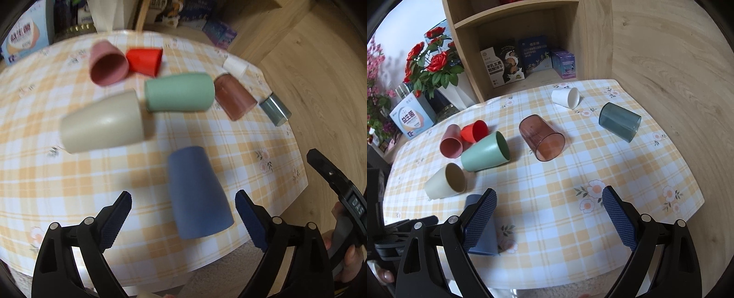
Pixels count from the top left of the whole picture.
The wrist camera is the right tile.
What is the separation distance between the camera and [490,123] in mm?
424

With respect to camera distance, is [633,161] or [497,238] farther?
[633,161]

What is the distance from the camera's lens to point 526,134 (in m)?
0.299

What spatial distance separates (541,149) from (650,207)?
252mm

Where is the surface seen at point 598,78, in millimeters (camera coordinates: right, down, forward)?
(207, -310, 508)

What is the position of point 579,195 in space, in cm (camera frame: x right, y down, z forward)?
(5.8, 8.1, 25.1)

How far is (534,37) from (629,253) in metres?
0.874

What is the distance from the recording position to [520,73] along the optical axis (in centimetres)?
62.8

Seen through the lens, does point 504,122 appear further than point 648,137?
Yes

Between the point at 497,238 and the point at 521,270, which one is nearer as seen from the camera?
the point at 521,270

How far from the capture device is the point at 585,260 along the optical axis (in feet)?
0.583

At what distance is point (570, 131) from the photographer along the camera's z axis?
1.156 feet

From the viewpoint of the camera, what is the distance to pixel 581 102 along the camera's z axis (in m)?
0.426

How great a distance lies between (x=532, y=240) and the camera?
8.33 inches

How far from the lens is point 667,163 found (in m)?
0.254

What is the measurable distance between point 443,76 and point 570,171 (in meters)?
0.483

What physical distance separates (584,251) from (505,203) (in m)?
0.174
